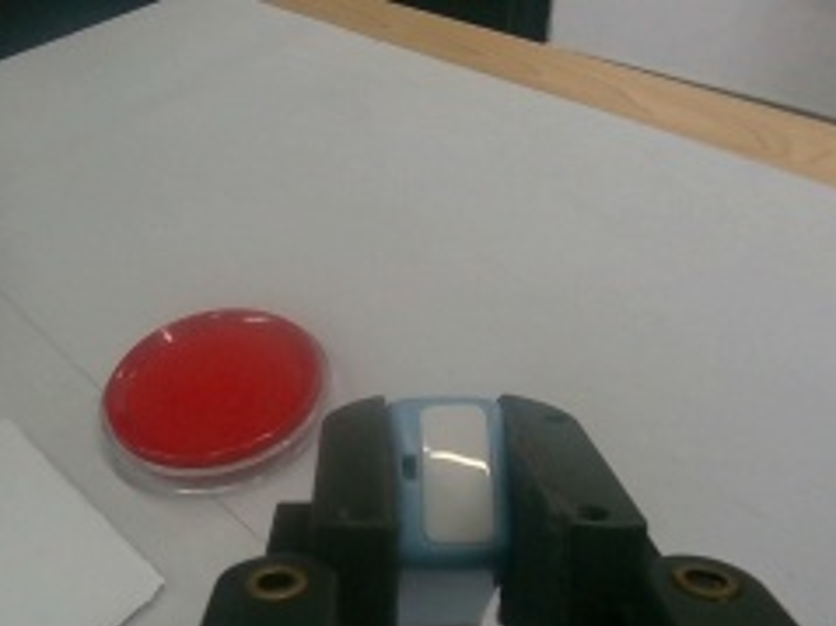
What depth does the camera see the round red dish at? 26.5 centimetres
Does a 11 centimetres opening suffice to grasp the round red dish across its width? Yes or no? Yes
